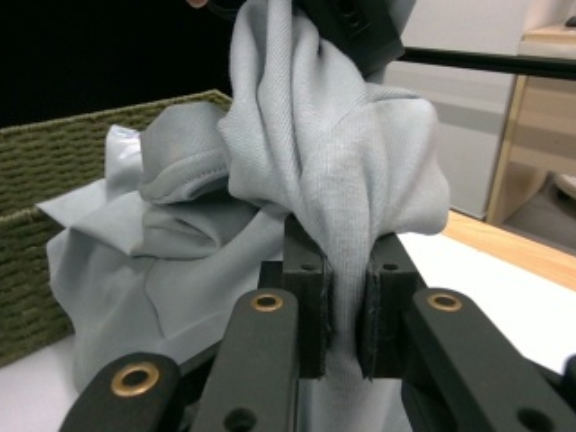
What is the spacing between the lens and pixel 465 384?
0.167ft

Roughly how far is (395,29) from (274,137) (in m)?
0.077

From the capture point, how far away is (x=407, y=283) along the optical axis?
0.258 ft

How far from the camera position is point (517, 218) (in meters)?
1.544

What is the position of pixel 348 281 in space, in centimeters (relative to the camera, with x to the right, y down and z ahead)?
(1.3, 1.4, 8.4)

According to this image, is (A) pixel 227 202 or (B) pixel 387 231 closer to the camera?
(B) pixel 387 231

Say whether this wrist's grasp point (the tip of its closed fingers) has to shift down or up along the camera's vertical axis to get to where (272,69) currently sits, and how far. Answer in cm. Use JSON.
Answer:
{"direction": "up", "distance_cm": 4.3}

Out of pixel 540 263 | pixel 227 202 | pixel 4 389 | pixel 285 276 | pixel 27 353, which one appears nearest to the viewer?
pixel 285 276

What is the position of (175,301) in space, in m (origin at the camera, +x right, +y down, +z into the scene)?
(-0.041, 0.032, 0.146)

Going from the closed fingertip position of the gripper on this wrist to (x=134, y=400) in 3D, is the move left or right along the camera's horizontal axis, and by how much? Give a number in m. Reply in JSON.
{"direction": "left", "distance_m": 0.033}

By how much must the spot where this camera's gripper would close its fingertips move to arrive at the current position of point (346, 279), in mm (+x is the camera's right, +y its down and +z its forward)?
(0, 7, -28)

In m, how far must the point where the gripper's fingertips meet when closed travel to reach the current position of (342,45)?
0.074

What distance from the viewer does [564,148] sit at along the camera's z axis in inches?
46.87

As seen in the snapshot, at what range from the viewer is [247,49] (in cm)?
11.0

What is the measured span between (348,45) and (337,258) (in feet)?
0.302

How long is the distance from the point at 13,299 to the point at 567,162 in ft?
4.698

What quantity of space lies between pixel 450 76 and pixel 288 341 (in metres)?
1.478

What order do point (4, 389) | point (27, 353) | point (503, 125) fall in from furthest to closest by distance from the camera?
point (503, 125) > point (27, 353) > point (4, 389)

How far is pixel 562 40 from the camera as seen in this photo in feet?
3.548

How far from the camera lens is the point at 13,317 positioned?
31.2 cm

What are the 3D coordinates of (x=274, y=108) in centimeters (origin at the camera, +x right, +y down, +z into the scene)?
(-0.3, -2.6, 9.4)

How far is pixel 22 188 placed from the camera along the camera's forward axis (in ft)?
1.647

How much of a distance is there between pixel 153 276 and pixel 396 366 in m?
0.112

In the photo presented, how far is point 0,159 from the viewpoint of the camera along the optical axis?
47.8cm

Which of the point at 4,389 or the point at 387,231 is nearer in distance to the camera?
the point at 387,231

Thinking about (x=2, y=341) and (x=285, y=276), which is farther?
(x=2, y=341)

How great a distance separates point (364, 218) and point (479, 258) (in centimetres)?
37.8
